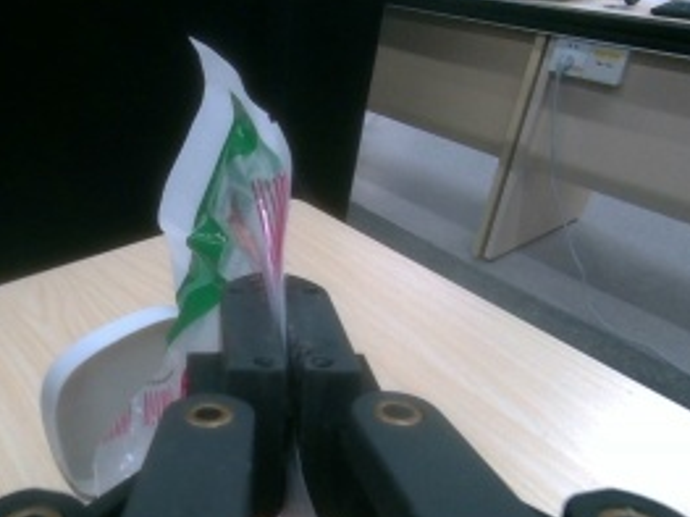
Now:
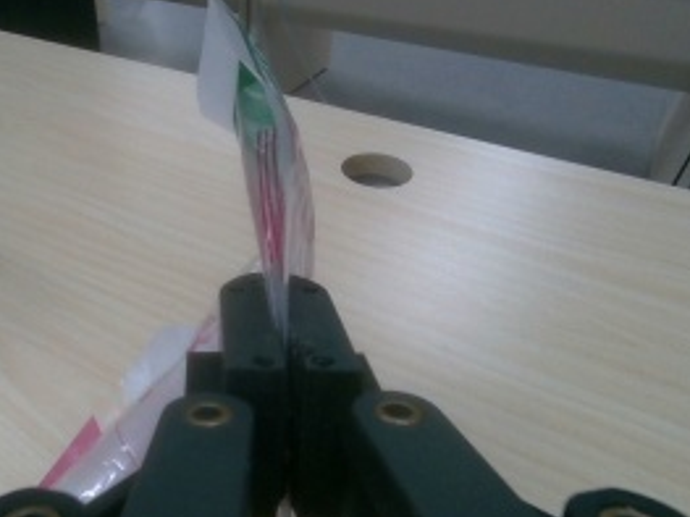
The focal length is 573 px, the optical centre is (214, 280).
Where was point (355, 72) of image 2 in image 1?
[612, 230]
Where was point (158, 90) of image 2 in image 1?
[492, 341]
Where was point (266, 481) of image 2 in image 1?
on the gripper
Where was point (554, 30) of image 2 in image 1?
out of view
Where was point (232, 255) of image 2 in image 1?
out of view
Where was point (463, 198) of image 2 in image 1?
out of view
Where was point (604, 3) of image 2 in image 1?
out of view
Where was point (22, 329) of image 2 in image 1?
out of view
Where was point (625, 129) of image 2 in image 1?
out of view
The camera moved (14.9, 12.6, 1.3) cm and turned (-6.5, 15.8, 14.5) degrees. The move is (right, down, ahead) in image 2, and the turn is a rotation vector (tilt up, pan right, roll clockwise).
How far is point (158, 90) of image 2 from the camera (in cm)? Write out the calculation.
Match in image 1: (492, 341)
Lens distortion: small
With the camera's turn undone = (492, 341) rotated by (6.5, -15.8, -14.5) degrees = (315, 227)
Parallax in x = 315 − 158 = 157 px
Pixels from centre = 315 − 214 = 101 px
Depth = (focal length × move right − pixels from centre × move ahead) / parallax = (573 × 14.9 − 101 × 1.3) / 157 = (8537.7 − 131.3) / 157 = 8406.4 / 157 = 53.5 cm
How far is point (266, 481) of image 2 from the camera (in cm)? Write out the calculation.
Match in image 1: it moves with the camera, so can't triangulate
Depth by eye ≈ 7.9 cm
